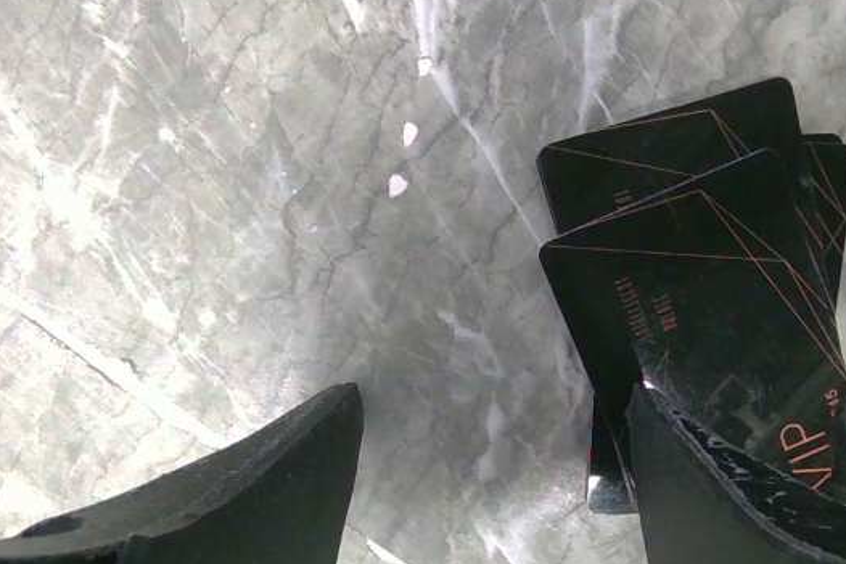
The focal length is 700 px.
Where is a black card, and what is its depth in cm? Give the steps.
Pixel: (690, 265)
Edge pixels: (596, 393), (821, 306)
Span in pixels = sqrt((821 - 596)**2 + (393 - 306)**2) = 241 px
True span ~ 5.3 cm
Distance = focal length * true span / span in pixels = 700 * 5.3 / 241 = 15.4 cm
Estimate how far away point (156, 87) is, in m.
0.14
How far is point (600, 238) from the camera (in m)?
0.15
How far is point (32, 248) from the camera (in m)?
0.14
